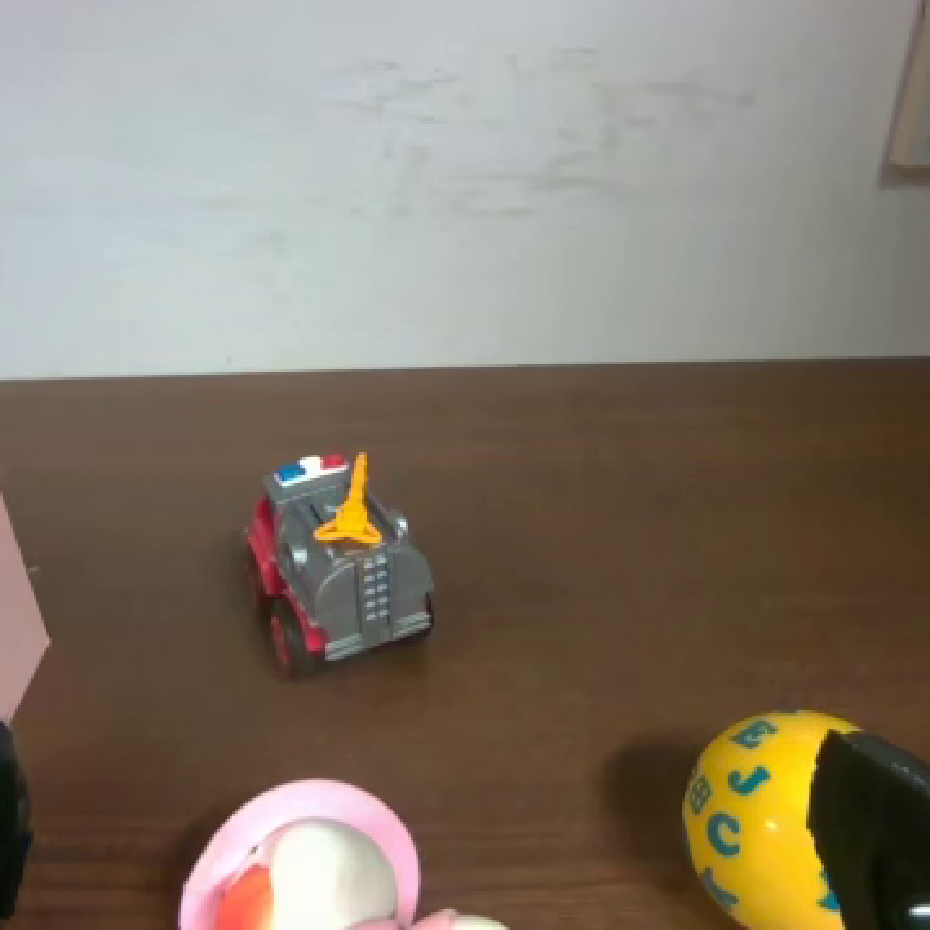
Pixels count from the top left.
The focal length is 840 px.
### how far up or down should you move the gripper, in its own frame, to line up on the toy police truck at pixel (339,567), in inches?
Down by 3.7 inches

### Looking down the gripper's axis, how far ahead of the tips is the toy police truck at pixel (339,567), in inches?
7.7 inches

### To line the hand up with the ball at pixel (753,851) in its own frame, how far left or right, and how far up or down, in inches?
Right by 3.5 inches / down by 4.7 inches

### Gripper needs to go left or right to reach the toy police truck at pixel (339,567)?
Left

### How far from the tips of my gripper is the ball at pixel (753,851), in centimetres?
17.3 centimetres

